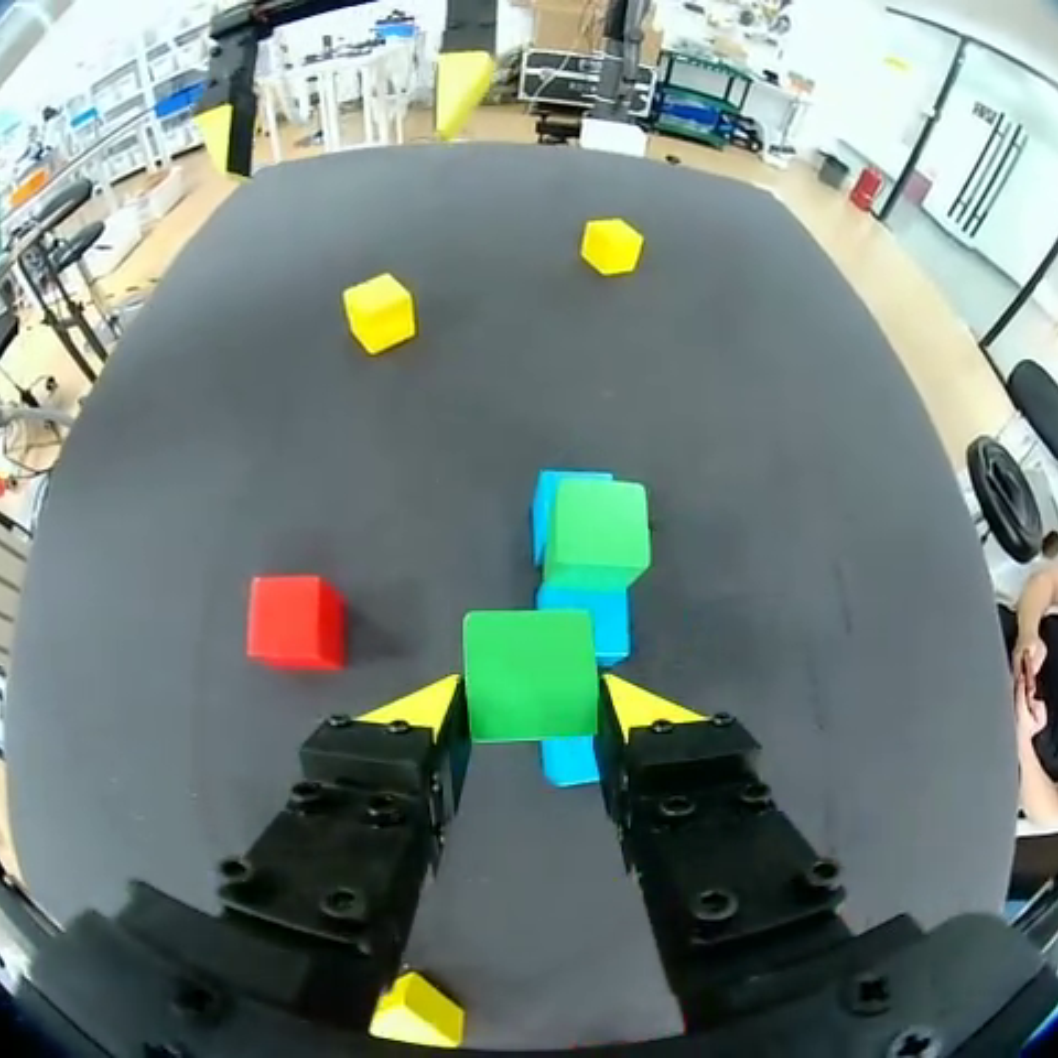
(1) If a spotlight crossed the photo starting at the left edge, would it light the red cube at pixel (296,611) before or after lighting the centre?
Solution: Before
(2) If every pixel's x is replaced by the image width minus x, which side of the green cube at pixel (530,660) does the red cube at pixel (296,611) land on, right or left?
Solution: Right
